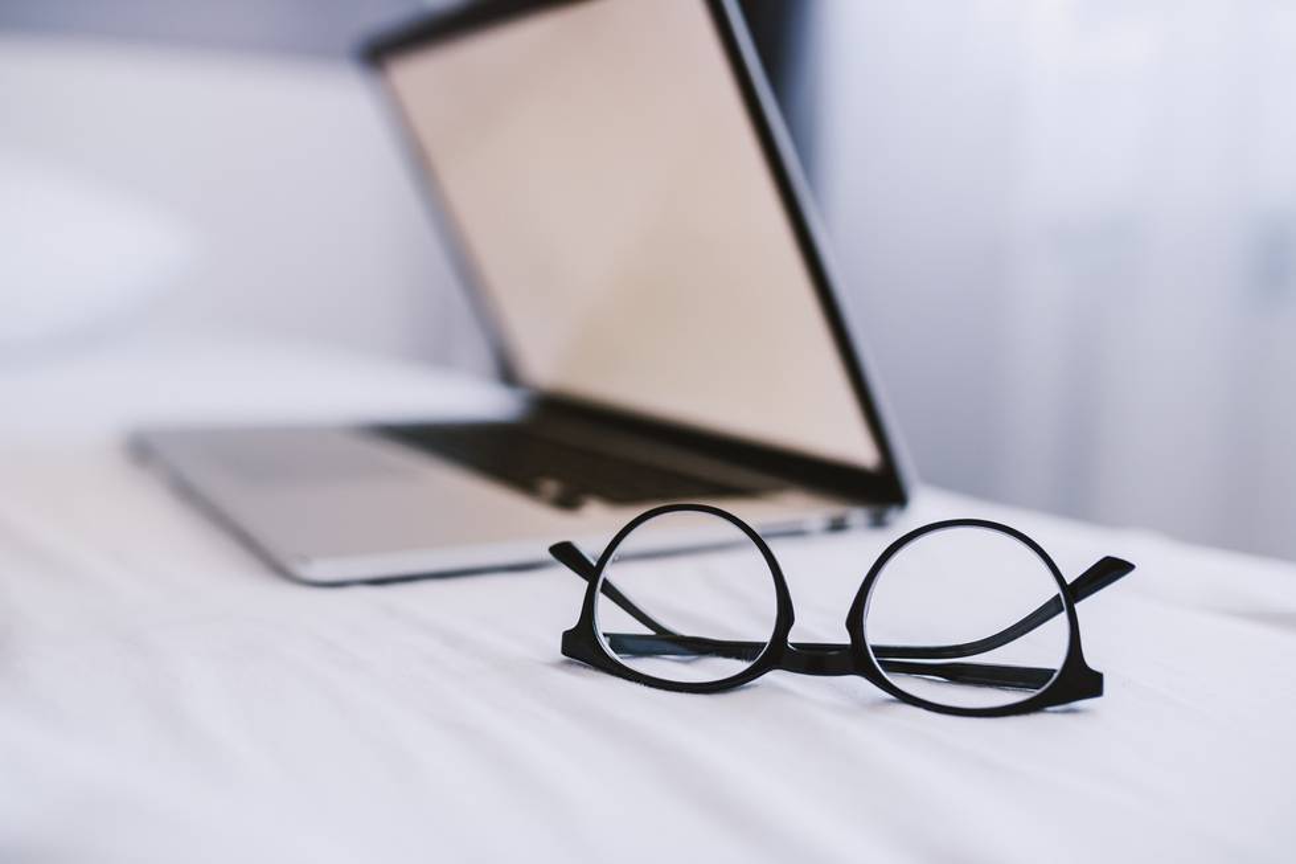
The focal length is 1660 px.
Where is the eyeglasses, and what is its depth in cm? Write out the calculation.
Pixel: (898, 615)
Edges: (585, 596), (1077, 631)
Size in the image = sqrt((1077 - 585)**2 + (631 - 596)**2) = 493 px
Physical size ~ 13.6 cm
Depth = focal length * physical size / size in the image = 1660 * 13.6 / 493 = 45.8 cm
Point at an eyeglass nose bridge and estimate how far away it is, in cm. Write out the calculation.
Pixel: (819, 659)
Edges: (779, 658), (857, 660)
Size in the image = sqrt((857 - 779)**2 + (660 - 658)**2) = 78 px
Physical size ~ 2.0 cm
Depth = focal length * physical size / size in the image = 1660 * 2.0 / 78 = 42.6 cm
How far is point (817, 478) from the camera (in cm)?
63.0
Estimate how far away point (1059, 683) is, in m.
0.412
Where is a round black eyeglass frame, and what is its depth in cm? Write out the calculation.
Pixel: (850, 651)
Edges: (581, 615), (1081, 651)
Size in the image = sqrt((1081 - 581)**2 + (651 - 615)**2) = 501 px
Physical size ~ 13.0 cm
Depth = focal length * physical size / size in the image = 1660 * 13.0 / 501 = 43.1 cm
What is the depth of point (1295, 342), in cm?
91.9
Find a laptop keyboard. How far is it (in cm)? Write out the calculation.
Pixel: (558, 466)
Edges: (378, 432), (762, 490)
Size in the image = sqrt((762 - 378)**2 + (490 - 432)**2) = 388 px
Physical size ~ 15.8 cm
Depth = focal length * physical size / size in the image = 1660 * 15.8 / 388 = 67.6 cm
